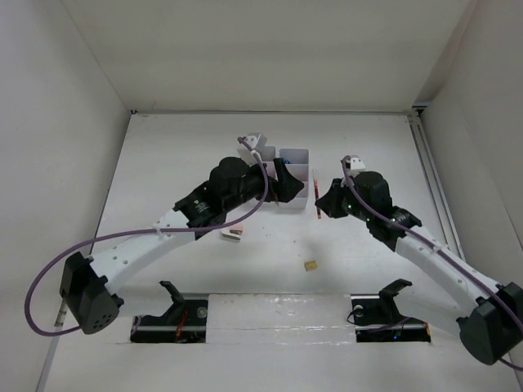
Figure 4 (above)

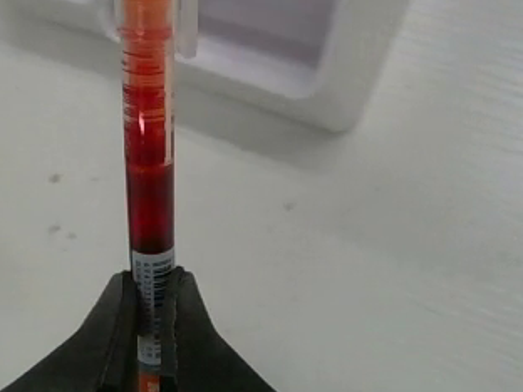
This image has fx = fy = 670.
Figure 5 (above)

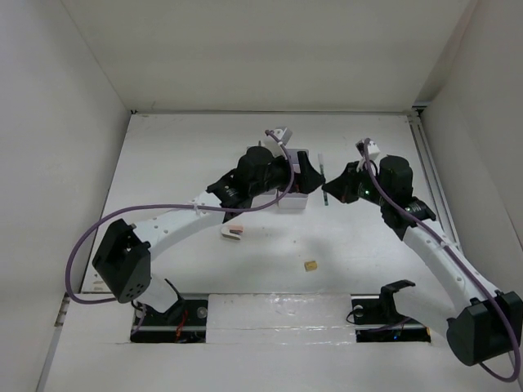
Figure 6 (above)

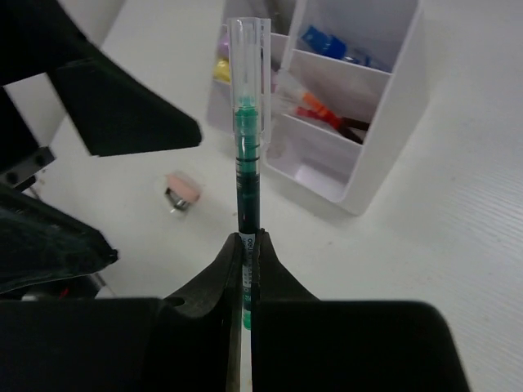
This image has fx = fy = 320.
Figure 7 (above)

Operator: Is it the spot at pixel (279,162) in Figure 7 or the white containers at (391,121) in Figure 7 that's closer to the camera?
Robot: The white containers at (391,121) in Figure 7
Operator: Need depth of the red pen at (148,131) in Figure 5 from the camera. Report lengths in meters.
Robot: 0.124 m
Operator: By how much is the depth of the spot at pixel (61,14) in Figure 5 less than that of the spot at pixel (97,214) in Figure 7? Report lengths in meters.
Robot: 0.240 m
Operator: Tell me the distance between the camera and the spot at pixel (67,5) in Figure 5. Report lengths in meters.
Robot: 0.278 m
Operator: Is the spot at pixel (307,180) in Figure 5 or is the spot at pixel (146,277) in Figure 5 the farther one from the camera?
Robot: The spot at pixel (307,180) in Figure 5
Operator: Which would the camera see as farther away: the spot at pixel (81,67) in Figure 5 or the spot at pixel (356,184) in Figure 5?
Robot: The spot at pixel (81,67) in Figure 5
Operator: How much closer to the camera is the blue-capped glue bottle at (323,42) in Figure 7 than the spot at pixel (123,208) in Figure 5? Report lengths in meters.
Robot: 0.060 m
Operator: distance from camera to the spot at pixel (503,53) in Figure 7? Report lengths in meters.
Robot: 0.296 m
